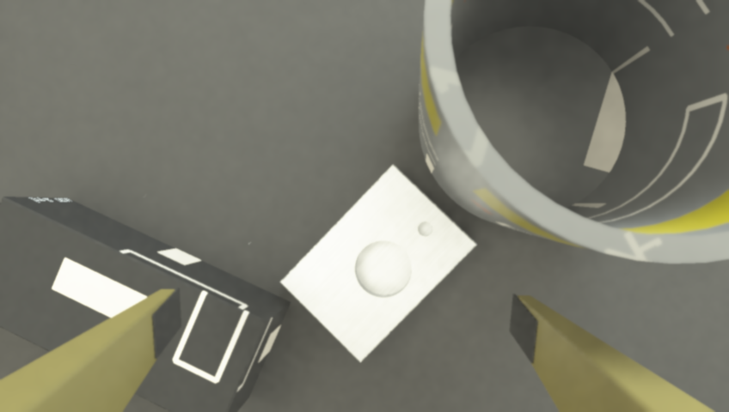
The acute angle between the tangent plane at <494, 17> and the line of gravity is 1°.
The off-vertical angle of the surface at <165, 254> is 0°.
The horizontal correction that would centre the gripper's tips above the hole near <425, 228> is 4 cm.
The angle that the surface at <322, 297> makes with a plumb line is 90°.
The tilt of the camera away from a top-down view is 5°.
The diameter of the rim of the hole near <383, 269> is 2 cm.
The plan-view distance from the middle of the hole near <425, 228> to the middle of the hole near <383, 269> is 2 cm.
